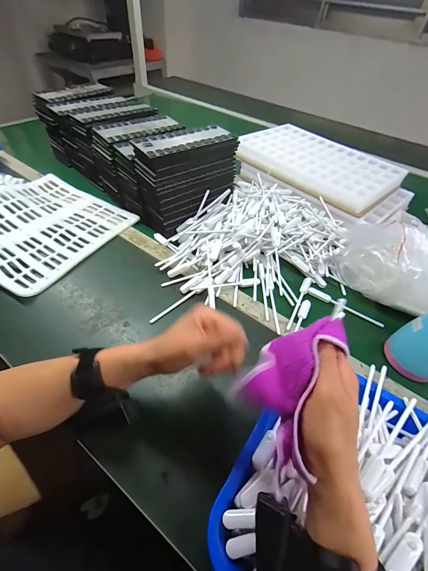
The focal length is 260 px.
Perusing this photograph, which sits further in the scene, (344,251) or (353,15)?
(353,15)

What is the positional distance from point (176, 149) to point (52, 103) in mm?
430

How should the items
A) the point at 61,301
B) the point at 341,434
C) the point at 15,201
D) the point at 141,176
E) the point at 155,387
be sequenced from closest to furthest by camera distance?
the point at 341,434 < the point at 155,387 < the point at 61,301 < the point at 141,176 < the point at 15,201

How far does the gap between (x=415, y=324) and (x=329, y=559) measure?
1.096ft

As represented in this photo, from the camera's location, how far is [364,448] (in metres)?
0.294

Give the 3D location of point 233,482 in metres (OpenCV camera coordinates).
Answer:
(0.021, 0.209, 0.279)

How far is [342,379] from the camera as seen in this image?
23.5 cm

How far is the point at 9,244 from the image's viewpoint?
51.8 centimetres

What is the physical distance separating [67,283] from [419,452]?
57.0 centimetres

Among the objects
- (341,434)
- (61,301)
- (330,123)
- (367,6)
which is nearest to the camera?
(341,434)

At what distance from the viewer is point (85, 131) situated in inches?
23.43

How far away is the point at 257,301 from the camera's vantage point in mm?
489

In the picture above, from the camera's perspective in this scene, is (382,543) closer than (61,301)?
Yes

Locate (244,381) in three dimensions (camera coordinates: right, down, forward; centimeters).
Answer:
(2.8, 8.9, 24.4)

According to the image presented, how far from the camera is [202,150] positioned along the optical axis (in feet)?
1.653

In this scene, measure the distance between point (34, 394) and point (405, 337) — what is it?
0.525 metres

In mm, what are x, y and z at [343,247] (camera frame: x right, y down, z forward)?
(266, -77, 537)

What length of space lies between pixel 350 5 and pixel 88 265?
2.184m

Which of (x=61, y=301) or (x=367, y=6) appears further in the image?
(x=367, y=6)

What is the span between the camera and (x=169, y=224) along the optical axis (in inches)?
22.23

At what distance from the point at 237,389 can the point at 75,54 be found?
2253 millimetres

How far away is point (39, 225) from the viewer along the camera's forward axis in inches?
22.44

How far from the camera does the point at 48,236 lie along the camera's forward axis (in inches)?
21.79
